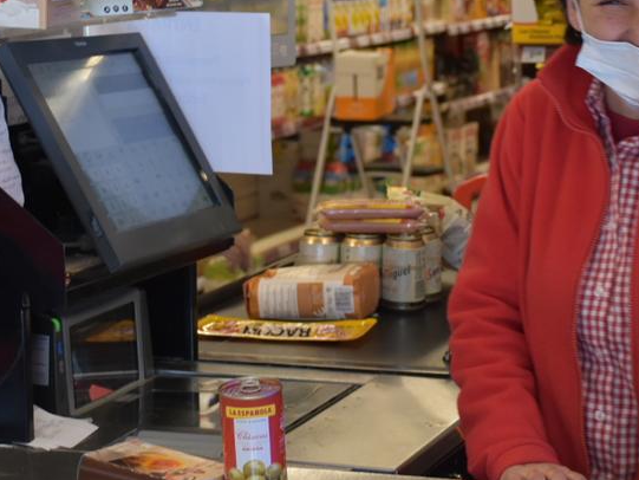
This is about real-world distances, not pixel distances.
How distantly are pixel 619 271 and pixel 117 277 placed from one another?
83cm

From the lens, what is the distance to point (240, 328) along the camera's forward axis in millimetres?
3356

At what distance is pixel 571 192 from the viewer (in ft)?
7.45

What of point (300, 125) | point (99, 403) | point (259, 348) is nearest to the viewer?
point (99, 403)

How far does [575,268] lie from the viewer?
2.24 meters

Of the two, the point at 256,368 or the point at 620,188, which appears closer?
the point at 620,188

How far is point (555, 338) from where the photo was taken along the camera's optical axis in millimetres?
2262

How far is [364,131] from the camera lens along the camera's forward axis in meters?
8.42

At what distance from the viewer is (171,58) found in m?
2.94

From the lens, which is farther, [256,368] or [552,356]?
[256,368]

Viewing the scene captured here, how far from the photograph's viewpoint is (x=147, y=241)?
2614mm

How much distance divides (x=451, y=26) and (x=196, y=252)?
6.95 metres

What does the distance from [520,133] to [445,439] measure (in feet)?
1.77

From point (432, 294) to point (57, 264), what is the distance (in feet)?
4.38

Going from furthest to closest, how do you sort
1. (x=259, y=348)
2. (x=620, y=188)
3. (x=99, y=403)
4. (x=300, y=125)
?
1. (x=300, y=125)
2. (x=259, y=348)
3. (x=99, y=403)
4. (x=620, y=188)

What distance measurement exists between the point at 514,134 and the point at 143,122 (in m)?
0.76

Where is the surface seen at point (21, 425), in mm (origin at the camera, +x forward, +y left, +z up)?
(2413, 440, -273)

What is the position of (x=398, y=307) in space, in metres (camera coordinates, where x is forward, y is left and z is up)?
(3.48, -0.17, -0.15)

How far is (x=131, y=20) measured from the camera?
283 centimetres

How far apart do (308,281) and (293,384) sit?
565 millimetres

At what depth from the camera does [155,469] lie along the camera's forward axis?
79.9 inches

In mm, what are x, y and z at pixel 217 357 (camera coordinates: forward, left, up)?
(3161, 198, -229)

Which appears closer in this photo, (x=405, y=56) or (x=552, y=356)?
(x=552, y=356)
